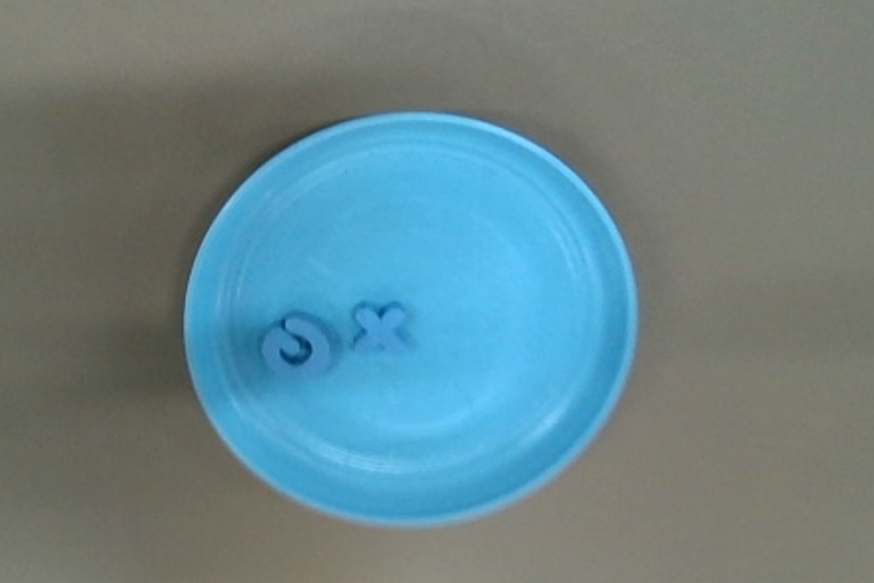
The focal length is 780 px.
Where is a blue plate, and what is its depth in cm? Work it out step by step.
Location: (414, 296)
Edges: (186, 319), (635, 319)
Size in pixels = 635 − 186 = 449 px
Actual size ≈ 19.3 cm
Distance from the camera = focal length × actual size / size in pixels = 780 × 19.3 / 449 = 33.5 cm
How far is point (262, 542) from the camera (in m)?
0.417
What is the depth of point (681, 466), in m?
0.392
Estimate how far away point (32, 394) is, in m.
0.378
